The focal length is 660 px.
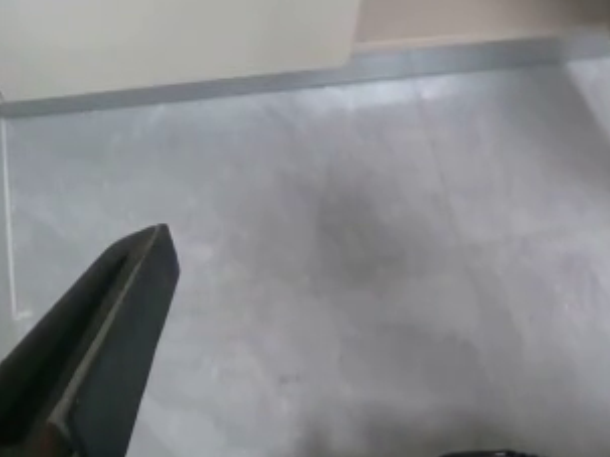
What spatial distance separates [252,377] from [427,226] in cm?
30.2

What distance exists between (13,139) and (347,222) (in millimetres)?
426

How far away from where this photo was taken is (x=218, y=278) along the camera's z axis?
0.817 metres

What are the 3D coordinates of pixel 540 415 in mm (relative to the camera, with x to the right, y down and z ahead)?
(290, 231, 771)

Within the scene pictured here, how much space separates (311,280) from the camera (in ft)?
2.702

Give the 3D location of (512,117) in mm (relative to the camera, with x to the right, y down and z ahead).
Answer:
(302, -161, 941)

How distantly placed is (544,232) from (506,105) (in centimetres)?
20.1

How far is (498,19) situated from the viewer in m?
0.842

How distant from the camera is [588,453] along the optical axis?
754mm

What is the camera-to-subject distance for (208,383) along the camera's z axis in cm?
76.0

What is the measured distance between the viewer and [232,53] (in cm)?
76.9

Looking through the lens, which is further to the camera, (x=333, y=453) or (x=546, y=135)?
(x=546, y=135)

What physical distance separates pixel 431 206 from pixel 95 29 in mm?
454

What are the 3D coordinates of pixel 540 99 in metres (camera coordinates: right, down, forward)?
(0.349, -0.191, 0.955)

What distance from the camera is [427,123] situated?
0.924 m

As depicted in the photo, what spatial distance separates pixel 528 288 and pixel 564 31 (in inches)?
13.52

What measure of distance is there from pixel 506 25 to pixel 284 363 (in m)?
0.513

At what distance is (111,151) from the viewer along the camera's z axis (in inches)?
34.03

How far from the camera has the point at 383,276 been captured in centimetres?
83.2
